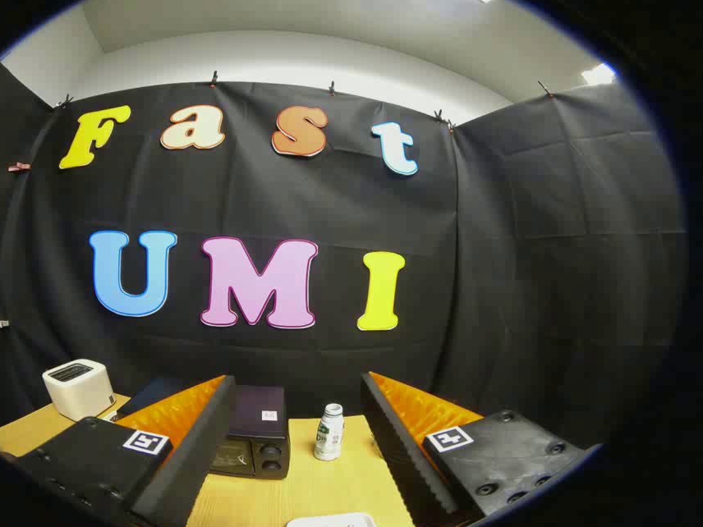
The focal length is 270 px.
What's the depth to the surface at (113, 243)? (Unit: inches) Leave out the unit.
24.3

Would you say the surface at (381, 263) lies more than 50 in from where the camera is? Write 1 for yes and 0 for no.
0

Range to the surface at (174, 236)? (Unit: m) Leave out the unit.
0.699

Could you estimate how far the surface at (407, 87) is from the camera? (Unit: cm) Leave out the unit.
116.8

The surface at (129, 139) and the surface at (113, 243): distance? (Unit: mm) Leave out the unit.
480

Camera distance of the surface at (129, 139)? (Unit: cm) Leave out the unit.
64.8

